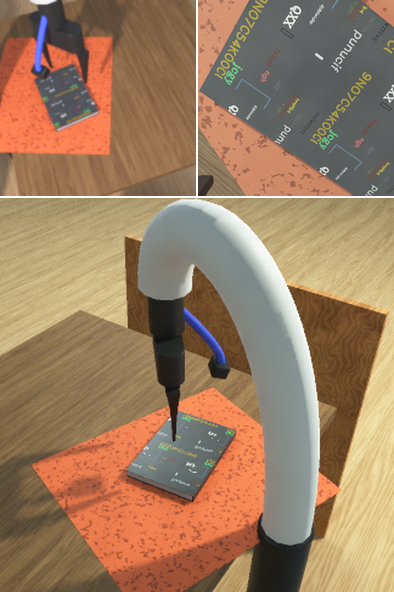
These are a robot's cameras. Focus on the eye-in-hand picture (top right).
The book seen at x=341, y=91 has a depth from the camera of 17 centimeters.
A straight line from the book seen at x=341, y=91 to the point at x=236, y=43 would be 9 centimeters long.
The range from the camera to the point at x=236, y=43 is 17 centimeters.
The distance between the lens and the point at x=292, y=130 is 19 centimeters.
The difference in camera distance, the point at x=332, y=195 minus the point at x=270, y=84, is 4 centimeters.
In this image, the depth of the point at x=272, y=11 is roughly 16 centimeters.
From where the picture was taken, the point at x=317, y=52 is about 16 centimeters away.
